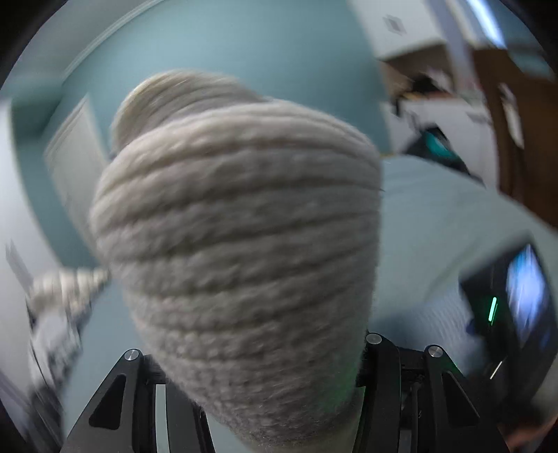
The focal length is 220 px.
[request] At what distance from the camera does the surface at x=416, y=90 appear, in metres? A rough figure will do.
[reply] 1.03
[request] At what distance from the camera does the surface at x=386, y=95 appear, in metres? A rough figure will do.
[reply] 1.36
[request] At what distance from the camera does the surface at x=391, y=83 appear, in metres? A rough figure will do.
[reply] 1.25
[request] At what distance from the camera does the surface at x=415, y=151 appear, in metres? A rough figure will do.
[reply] 0.97
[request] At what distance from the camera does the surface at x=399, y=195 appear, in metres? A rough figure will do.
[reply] 0.55
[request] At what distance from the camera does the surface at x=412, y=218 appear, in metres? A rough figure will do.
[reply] 0.45
